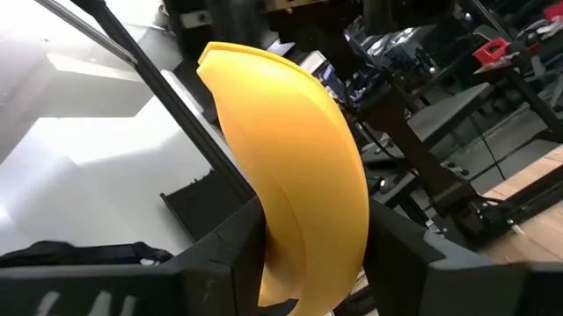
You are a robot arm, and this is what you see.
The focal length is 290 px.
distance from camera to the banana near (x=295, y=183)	7.6 centimetres
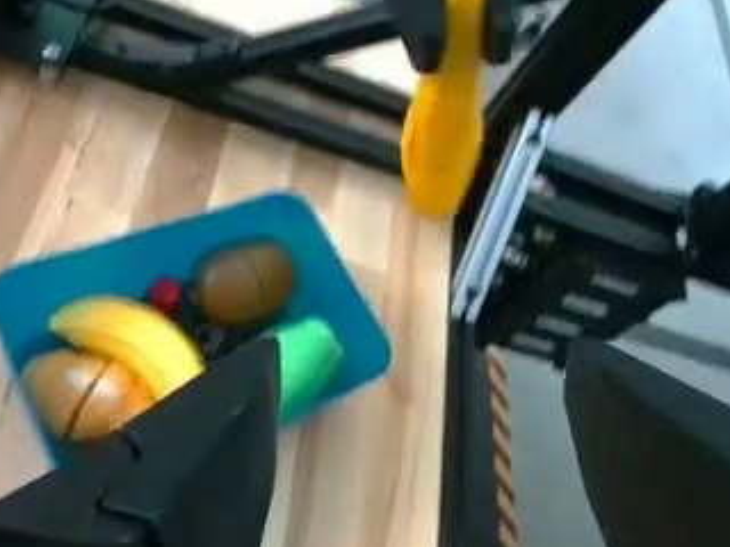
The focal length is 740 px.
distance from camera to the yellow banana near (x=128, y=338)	39.4 centimetres
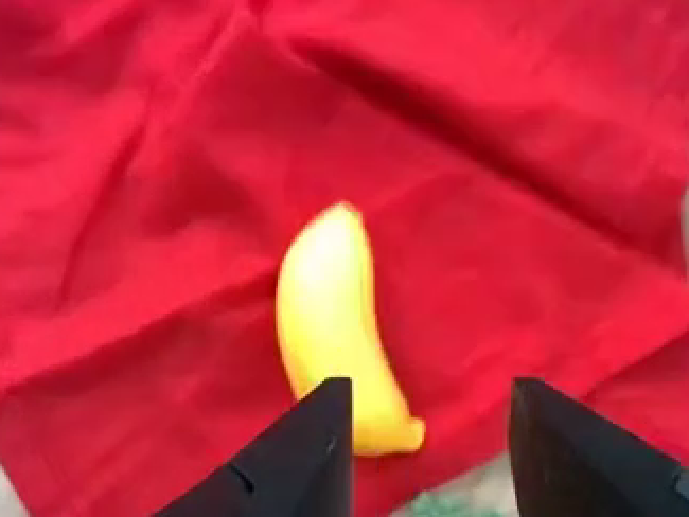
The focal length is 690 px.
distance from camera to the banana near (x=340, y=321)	24.8 centimetres
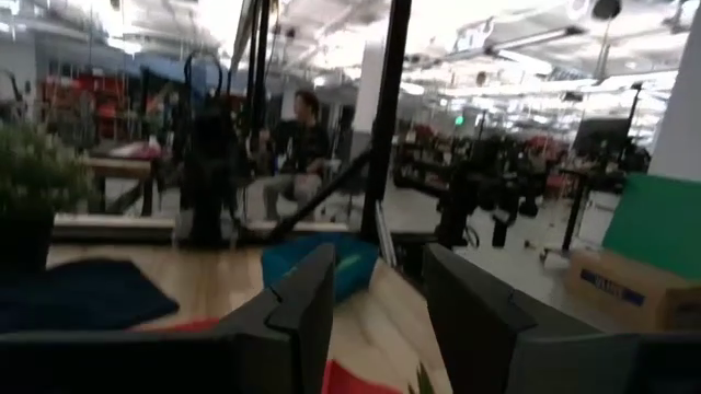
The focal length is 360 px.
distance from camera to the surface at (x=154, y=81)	386.0 centimetres
